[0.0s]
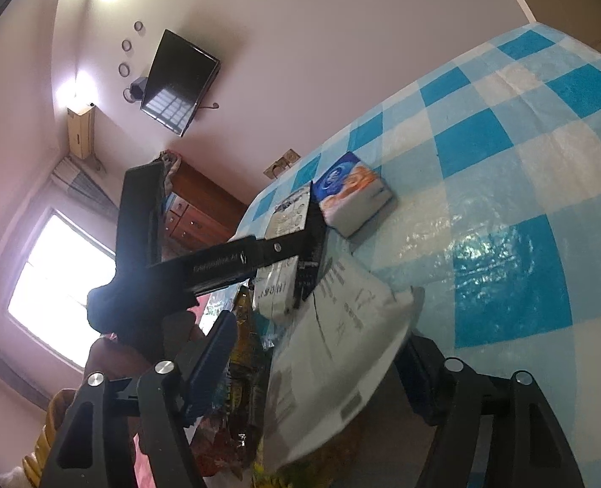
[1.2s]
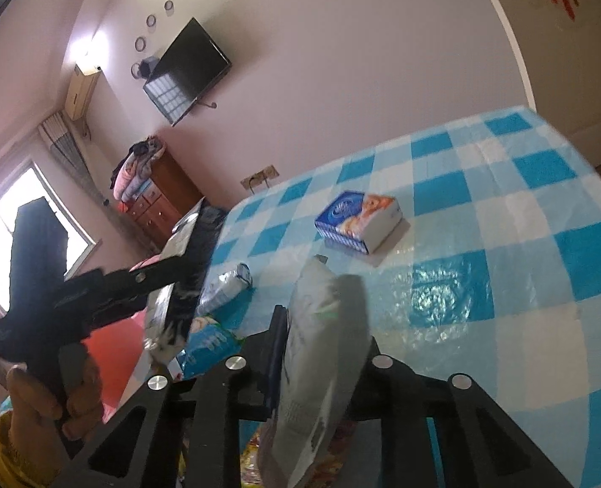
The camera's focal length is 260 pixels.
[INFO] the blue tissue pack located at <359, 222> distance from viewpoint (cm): 21.9
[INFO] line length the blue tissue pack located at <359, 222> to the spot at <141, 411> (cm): 20.3
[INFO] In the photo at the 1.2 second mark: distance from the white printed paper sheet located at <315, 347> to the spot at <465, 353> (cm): 10.2
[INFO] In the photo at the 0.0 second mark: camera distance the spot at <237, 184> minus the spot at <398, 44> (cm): 122.1
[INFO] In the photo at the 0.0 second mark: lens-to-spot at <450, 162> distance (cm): 15.5
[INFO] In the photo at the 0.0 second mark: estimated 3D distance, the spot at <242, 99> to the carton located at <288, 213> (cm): 144.4
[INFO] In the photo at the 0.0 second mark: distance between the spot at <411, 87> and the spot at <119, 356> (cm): 39.6
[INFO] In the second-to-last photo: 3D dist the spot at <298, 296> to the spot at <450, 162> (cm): 14.9
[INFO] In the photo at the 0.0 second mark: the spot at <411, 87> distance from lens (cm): 25.9
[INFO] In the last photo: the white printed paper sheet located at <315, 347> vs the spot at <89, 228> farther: spot at <89, 228>
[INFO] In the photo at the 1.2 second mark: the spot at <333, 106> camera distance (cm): 125.7
